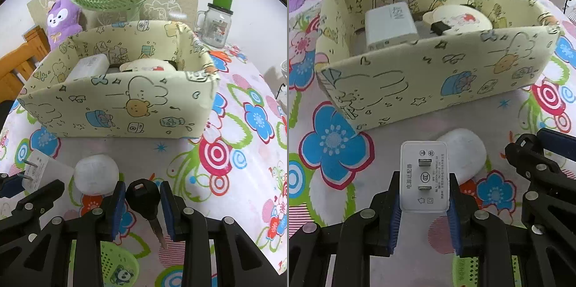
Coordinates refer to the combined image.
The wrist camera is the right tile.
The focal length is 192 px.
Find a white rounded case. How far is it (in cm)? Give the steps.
Location: (466, 155)
Opposite edges: (454, 129), (474, 176)
Size in pixels = √((474 − 454)² + (176 − 129)²) = 51 px
Real size ≈ 4.5 cm
Distance from the camera = focal length × real size / size in pixels = 192 × 4.5 / 51 = 16.9 cm
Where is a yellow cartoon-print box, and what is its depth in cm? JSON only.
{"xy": [429, 75], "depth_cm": 12.7}
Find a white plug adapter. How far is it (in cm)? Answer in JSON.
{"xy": [424, 177], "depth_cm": 9.6}
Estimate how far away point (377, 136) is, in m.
0.184
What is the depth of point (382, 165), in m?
0.174
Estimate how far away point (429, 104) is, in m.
0.168
